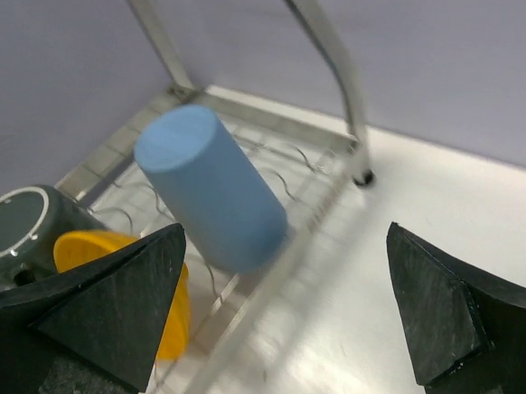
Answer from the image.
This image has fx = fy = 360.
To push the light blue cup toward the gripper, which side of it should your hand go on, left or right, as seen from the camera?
left
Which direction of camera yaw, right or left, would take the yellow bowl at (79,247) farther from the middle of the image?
right
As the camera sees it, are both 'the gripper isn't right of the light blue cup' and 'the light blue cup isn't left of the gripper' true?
no
